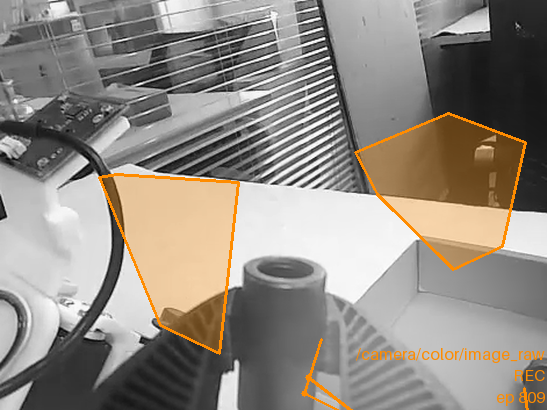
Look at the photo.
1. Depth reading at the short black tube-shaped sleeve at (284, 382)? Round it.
Roughly 0.12 meters.
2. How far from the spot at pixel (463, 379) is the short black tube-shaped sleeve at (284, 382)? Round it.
Roughly 0.18 meters.
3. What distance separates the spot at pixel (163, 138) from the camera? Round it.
Roughly 0.85 meters.
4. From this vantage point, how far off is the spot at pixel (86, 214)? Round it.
Roughly 0.60 meters.
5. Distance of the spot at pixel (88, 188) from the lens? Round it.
Roughly 0.69 meters.
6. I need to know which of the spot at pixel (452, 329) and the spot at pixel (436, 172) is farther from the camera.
The spot at pixel (436, 172).
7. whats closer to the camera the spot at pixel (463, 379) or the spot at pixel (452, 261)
The spot at pixel (463, 379).
